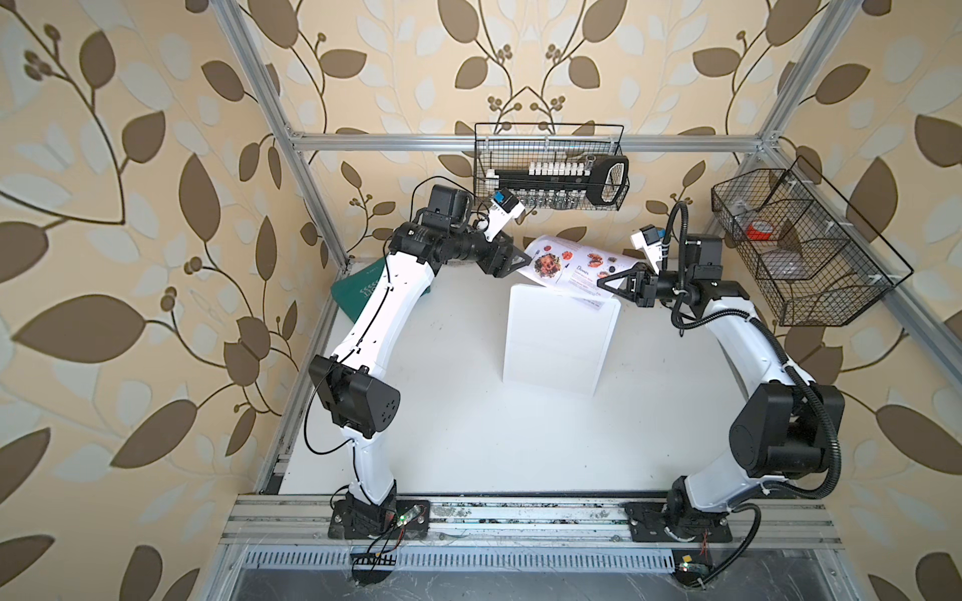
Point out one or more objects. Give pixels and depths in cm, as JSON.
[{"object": "white narrow menu rack", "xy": [541, 326], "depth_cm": 78.1}, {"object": "red item in basket", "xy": [756, 230], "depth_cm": 82.0}, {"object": "aluminium frame bars", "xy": [767, 142], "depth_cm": 90.5}]
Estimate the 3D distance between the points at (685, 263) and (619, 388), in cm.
40.1
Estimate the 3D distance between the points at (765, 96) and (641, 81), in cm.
30.0
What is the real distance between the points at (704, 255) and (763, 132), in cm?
50.8
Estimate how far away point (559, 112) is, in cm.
89.4
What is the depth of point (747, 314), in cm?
54.9
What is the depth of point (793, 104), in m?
0.842
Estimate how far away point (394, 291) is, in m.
0.520
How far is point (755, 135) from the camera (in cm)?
93.2
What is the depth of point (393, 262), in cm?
54.2
